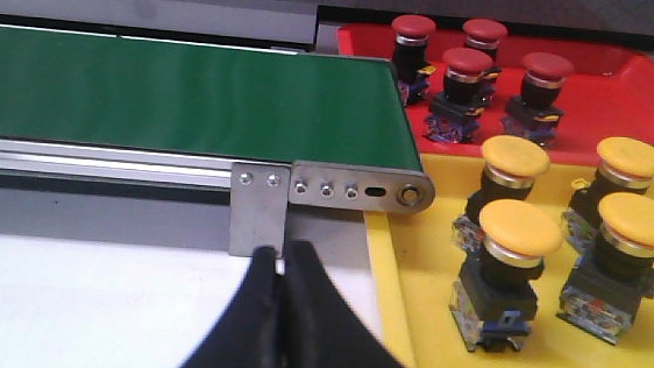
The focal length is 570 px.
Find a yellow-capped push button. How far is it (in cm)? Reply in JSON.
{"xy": [518, 227], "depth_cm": 27.0}
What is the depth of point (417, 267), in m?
0.35
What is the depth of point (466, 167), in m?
0.41
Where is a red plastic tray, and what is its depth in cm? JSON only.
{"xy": [605, 99], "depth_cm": 57.6}
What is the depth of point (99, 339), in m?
0.29
